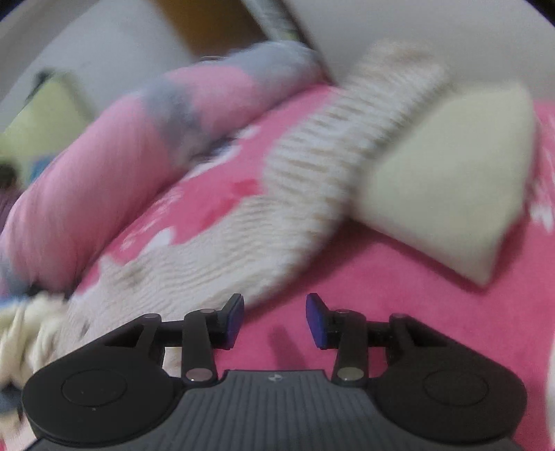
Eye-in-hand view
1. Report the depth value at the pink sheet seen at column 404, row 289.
Depth: 0.151 metres.
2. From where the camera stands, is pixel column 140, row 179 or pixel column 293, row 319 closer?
Pixel column 293, row 319, I think.
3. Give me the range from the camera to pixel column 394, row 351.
0.073 metres, roughly.
